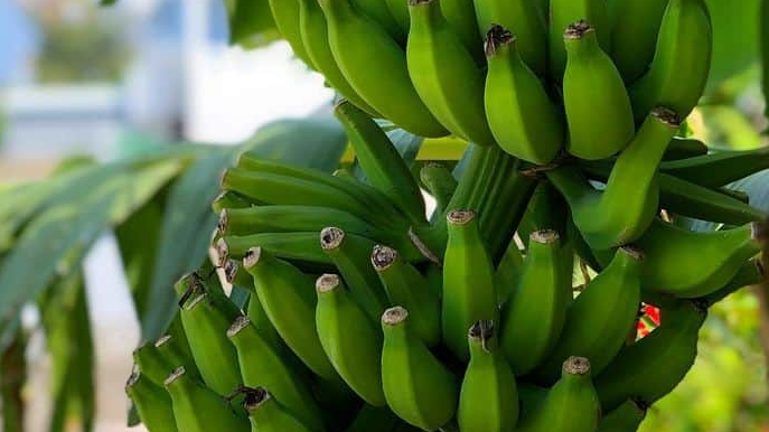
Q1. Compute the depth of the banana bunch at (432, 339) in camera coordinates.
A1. 114.2 centimeters.

